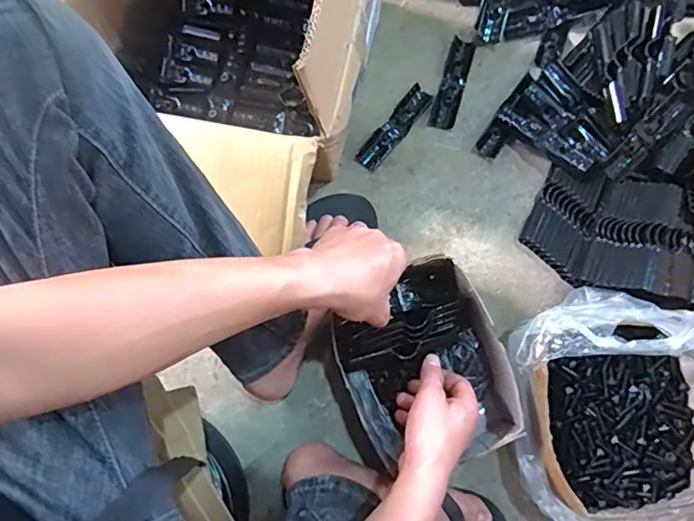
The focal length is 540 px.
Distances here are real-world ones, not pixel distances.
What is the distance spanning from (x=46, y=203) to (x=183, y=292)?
99 mm

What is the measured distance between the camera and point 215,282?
1.233 feet

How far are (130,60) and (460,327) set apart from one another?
1.758ft

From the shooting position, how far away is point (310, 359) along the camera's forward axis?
654 mm

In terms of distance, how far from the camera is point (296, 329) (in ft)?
1.846

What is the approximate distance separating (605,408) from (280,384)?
0.356 m

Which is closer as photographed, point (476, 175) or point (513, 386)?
point (513, 386)

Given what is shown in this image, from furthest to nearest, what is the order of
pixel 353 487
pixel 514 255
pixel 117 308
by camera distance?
pixel 514 255 > pixel 353 487 > pixel 117 308

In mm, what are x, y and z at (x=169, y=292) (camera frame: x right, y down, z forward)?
(-115, 21, 360)

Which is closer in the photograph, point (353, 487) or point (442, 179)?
point (353, 487)

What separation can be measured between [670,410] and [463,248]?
289 millimetres

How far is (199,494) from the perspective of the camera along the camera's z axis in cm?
53.3

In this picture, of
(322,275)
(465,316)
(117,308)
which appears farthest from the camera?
(465,316)

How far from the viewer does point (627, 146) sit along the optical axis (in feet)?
2.011

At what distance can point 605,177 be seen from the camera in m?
0.631

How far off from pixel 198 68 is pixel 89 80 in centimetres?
38.6

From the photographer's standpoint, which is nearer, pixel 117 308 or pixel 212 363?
pixel 117 308

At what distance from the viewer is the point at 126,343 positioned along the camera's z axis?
0.337 metres

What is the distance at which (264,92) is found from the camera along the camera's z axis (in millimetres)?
693

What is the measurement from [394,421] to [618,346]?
23.7 centimetres

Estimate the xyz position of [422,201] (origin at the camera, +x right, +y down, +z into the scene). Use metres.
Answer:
(0.098, -0.076, 0.689)

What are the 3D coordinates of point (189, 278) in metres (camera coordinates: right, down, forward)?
(-0.106, 0.012, 0.372)

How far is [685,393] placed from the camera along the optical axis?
0.561 meters
